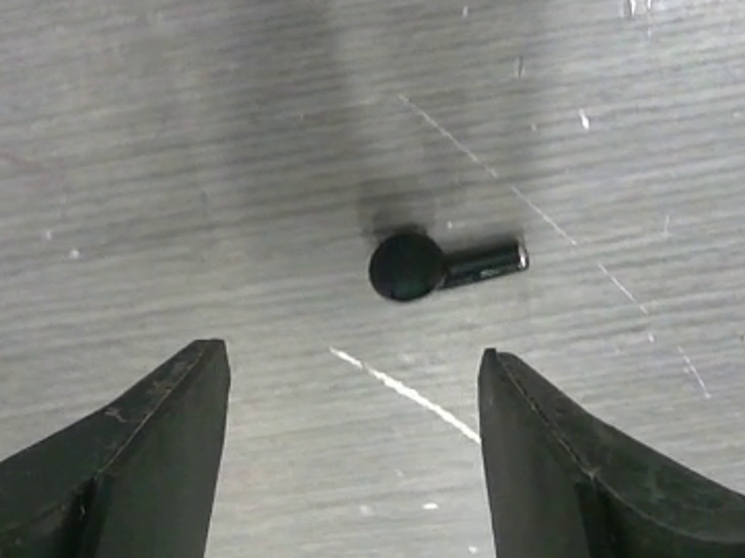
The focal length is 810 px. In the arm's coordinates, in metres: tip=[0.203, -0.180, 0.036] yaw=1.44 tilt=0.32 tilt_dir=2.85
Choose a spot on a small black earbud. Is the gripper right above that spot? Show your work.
Small black earbud: at (412, 266)
Going straight down, the gripper lands at: (343, 284)
Gap right in the image ≈ 0.014 m
Gap up in the image ≈ 0.009 m
Image right, in the arm's axes = (cos(yaw), sin(yaw)) = (cos(1.44), sin(1.44)) = (0.130, 0.991)
Image up, in the arm's axes = (-sin(yaw), cos(yaw)) = (-0.991, 0.130)
Move = gap right * image right + gap up * image up = 0.014 * (0.130, 0.991) + 0.009 * (-0.991, 0.130) = (-0.007, 0.015) m
Target = tip + move = (0.203, -0.180) + (-0.007, 0.015) = (0.196, -0.165) m
Distance to move = sqrt((-0.007)^2 + 0.015^2) = 0.017 m
Lined up (within 0.02 m)? 0.017 < 0.02, so yes
